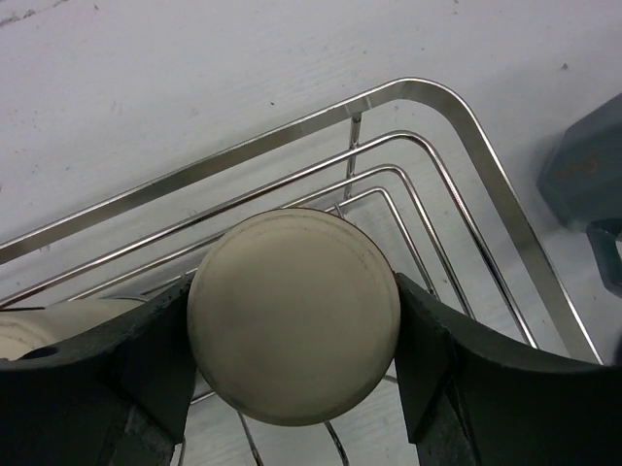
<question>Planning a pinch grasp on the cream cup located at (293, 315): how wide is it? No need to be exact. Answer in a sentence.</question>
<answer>The span of the cream cup located at (293, 315) from edge to edge is 0.06 meters.</answer>
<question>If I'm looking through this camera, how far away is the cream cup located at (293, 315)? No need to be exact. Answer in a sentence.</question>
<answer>The image puts the cream cup located at (293, 315) at a depth of 0.11 meters.</answer>
